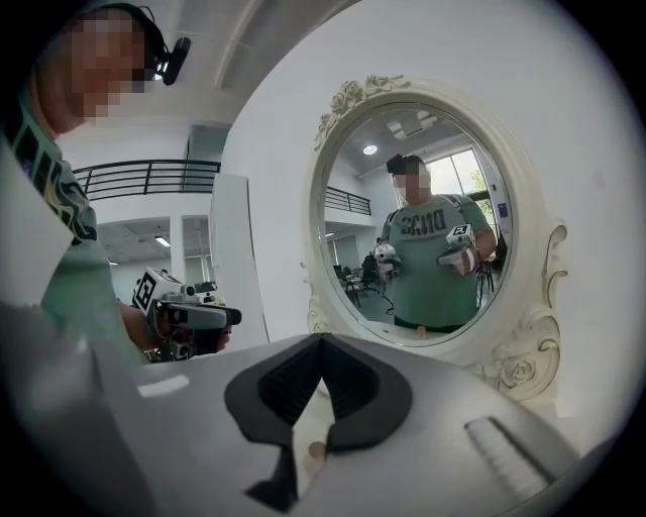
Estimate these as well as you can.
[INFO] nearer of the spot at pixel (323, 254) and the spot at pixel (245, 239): the spot at pixel (323, 254)
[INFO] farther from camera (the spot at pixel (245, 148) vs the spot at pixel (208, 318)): the spot at pixel (245, 148)
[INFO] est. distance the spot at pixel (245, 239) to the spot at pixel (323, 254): 31.5 inches
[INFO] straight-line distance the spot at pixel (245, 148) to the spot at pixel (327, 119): 48.3 inches
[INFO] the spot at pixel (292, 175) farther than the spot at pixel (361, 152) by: 8.1 inches
